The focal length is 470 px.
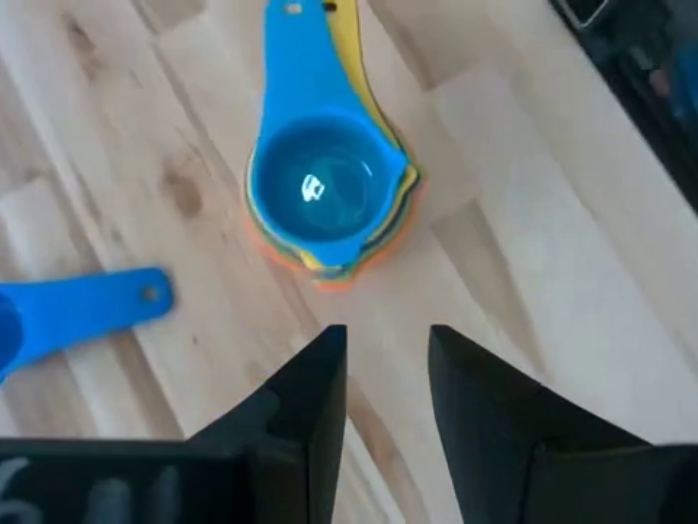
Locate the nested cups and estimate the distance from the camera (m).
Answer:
(325, 197), 0.224 m

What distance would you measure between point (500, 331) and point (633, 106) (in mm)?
154

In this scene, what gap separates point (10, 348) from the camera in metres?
0.266

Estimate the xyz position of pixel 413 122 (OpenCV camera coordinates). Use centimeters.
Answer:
(3.9, -8.3, 28.3)

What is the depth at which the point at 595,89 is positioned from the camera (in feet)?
0.912

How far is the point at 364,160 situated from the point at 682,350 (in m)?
0.205

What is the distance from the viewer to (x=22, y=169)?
0.295 metres

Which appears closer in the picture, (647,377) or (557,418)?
(557,418)

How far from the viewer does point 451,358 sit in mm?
87

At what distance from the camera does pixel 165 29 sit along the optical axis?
0.301m

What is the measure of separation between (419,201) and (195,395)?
0.564 ft

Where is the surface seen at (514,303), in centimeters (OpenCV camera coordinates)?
(9.4, 2.4, 26.6)

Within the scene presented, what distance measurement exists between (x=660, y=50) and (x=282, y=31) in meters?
0.201

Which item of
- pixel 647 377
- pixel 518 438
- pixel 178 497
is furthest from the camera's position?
pixel 647 377

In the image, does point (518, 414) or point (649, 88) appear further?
point (649, 88)

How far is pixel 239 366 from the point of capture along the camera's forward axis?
272 millimetres

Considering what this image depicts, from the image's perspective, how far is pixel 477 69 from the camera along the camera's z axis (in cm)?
28.4

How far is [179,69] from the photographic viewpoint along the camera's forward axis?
29.7 centimetres
